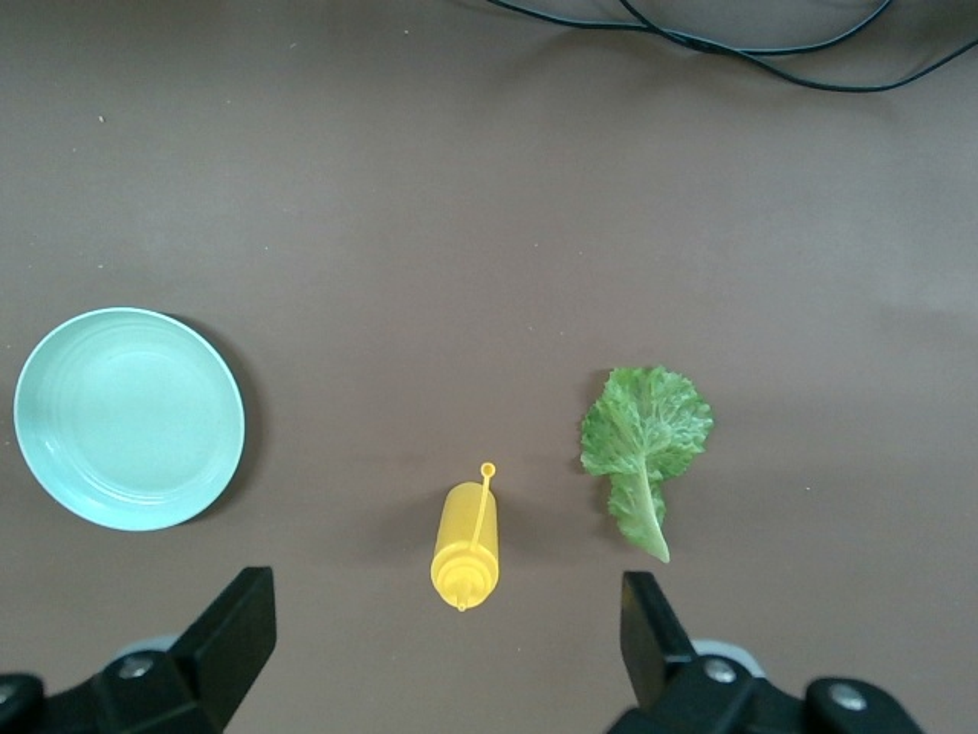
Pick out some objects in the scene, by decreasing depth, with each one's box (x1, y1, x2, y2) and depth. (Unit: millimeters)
- light turquoise plate: [14, 307, 244, 531]; 531 mm
- green lettuce leaf: [581, 367, 714, 563]; 528 mm
- yellow squeeze bottle: [431, 463, 500, 612]; 400 mm

